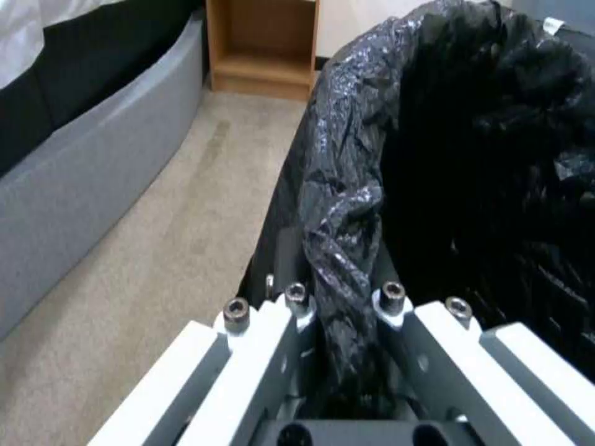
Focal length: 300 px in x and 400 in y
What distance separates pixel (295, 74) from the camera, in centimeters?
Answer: ~118.7 centimeters.
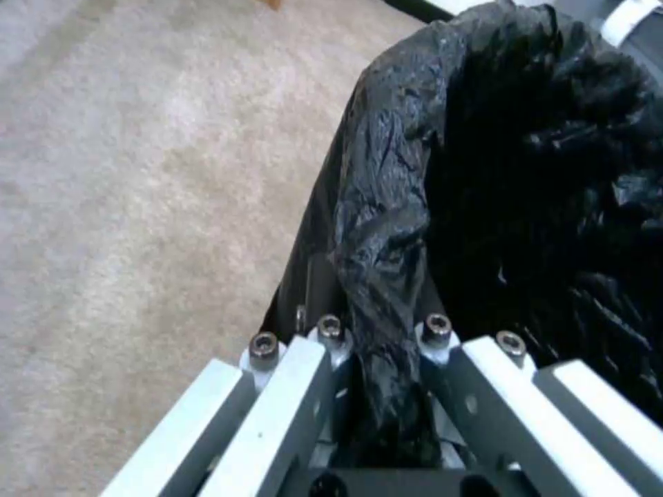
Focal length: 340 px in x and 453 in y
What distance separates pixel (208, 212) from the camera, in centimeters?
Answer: ~44.8 centimeters.
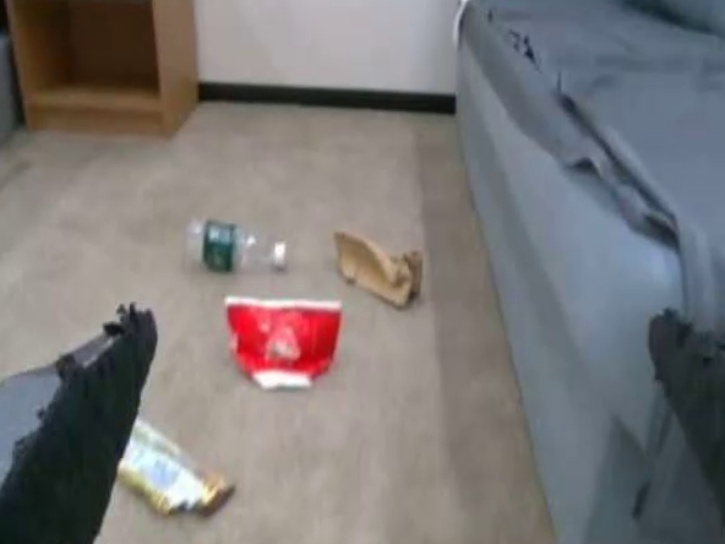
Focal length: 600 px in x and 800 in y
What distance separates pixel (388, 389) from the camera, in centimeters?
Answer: ~85.7 centimeters.
